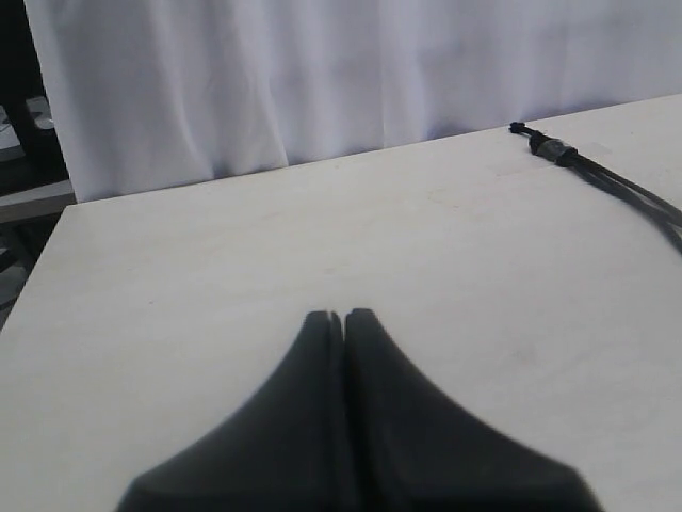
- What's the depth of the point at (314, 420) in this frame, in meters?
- about 0.071 meters
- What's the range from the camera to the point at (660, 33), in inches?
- about 27.8 inches
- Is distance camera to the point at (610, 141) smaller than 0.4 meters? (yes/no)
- no
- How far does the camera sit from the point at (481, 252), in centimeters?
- about 47.6 centimeters
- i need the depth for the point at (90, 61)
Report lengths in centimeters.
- about 57.1 centimeters
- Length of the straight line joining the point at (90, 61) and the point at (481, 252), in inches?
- about 17.9 inches
